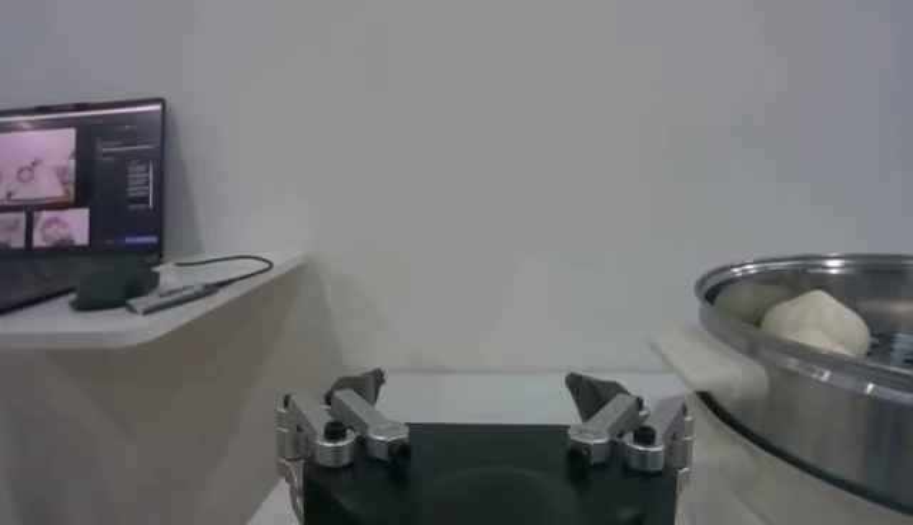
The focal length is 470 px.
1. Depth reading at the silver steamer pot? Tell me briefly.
Approximately 24.4 cm.
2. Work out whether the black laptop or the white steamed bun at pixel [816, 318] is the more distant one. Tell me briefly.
It would be the black laptop.
